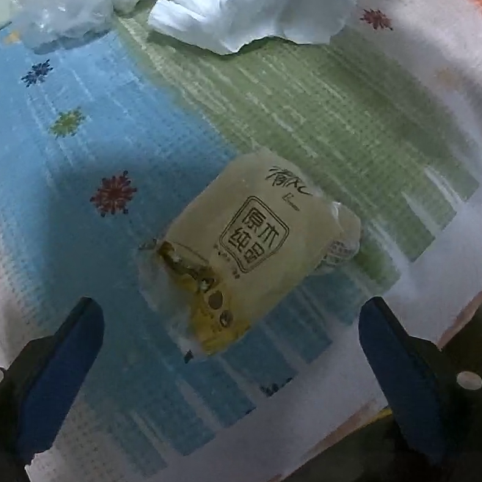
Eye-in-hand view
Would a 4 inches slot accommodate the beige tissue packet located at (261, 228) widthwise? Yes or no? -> yes
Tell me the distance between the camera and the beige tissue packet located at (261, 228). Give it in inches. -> 5.1
